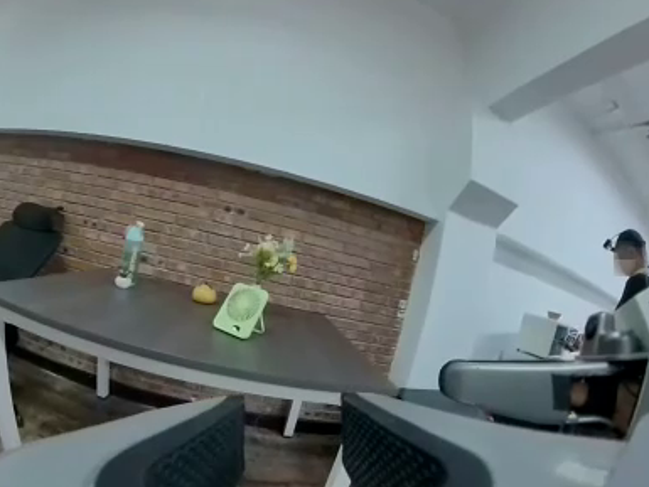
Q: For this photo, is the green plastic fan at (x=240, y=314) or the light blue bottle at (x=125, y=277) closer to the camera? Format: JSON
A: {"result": "green plastic fan"}
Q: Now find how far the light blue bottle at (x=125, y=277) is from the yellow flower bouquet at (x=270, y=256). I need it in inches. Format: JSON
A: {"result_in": 23.5}
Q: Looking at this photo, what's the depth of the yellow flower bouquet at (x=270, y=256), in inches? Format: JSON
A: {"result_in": 37.8}
